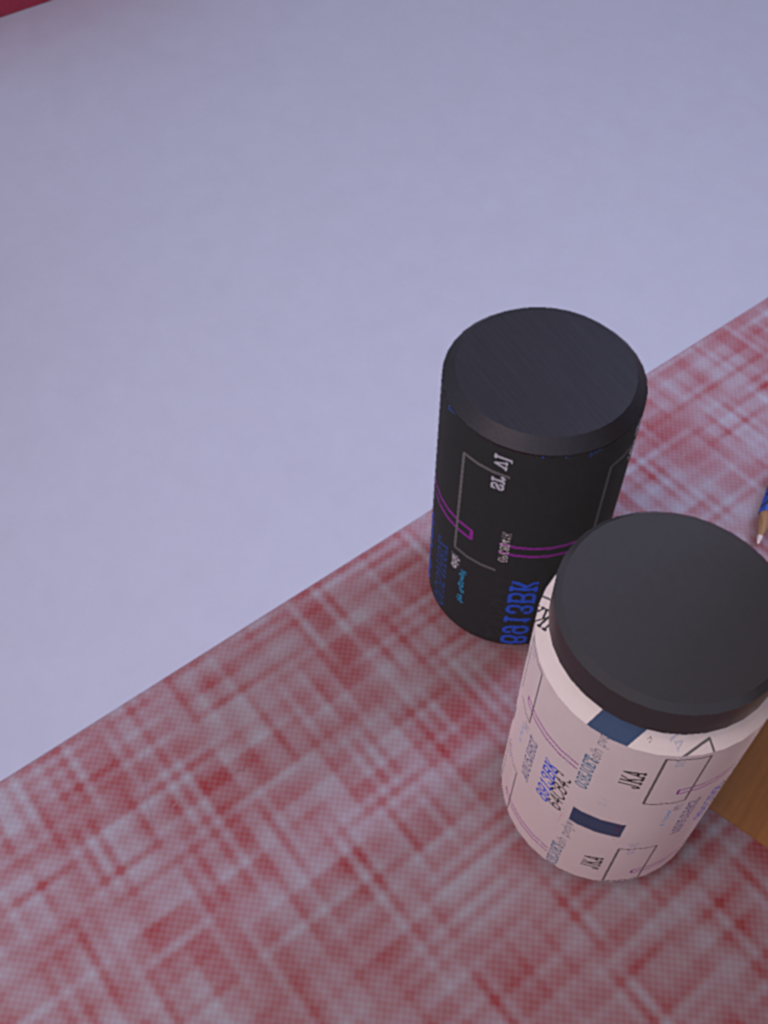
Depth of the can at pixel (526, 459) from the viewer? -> 12.5 inches.
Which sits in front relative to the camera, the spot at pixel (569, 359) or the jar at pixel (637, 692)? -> The jar at pixel (637, 692).
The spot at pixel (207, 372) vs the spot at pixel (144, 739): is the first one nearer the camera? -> No.
